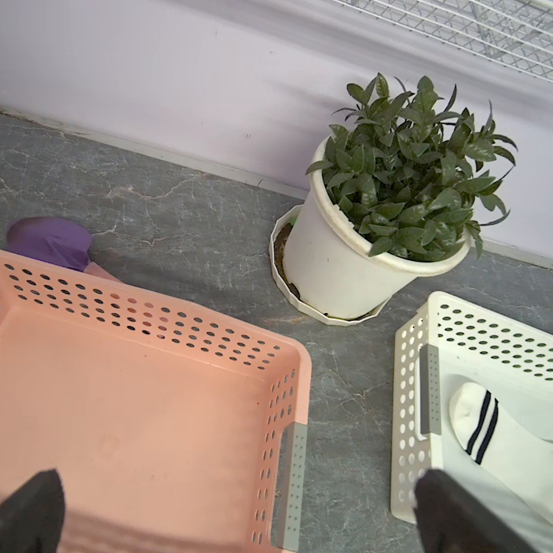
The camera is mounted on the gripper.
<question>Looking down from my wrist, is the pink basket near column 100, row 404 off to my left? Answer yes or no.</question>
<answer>Yes</answer>
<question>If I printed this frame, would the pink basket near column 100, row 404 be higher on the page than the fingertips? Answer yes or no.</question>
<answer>Yes</answer>
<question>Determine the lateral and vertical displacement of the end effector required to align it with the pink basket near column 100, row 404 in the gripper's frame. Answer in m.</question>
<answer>Left 0.121 meters, then down 0.156 meters</answer>
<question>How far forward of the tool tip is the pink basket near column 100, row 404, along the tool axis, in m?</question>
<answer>About 0.192 meters</answer>
